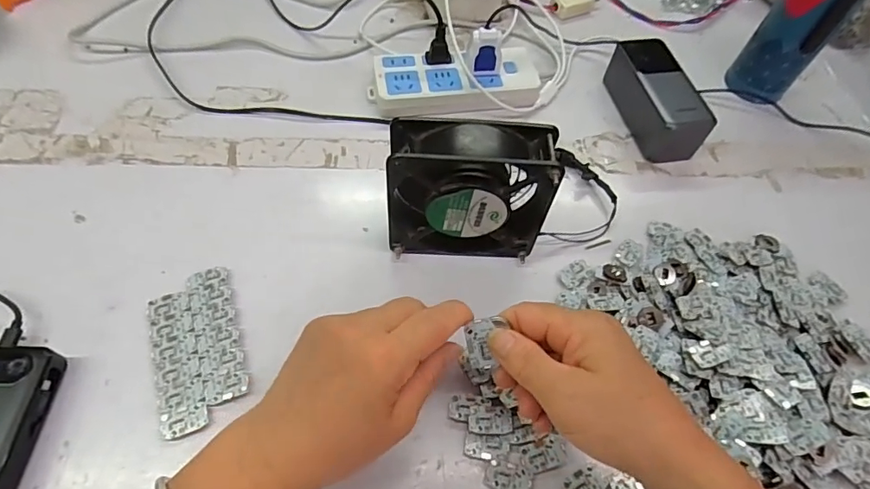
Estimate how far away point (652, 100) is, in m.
0.469
